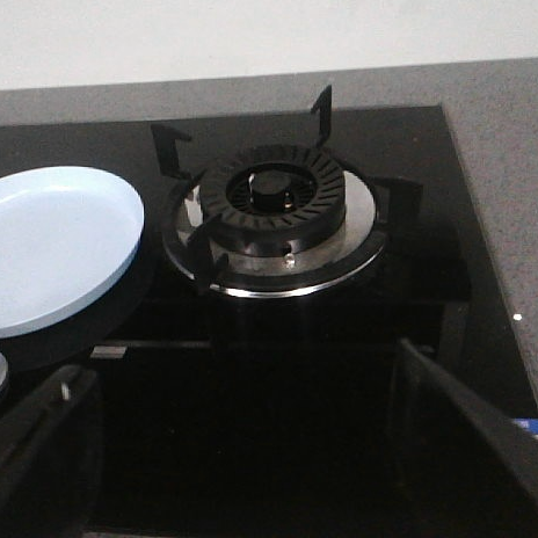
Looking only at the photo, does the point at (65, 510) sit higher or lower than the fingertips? In the photo, the point at (65, 510) appears lower than the fingertips.
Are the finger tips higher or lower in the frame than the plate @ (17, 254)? In the frame, the finger tips appear lower than the plate @ (17, 254).
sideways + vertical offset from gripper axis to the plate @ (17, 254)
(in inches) The gripper should go 7 in to the left and 4 in down.
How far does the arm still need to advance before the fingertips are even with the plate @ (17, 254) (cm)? Looks like 31 cm.
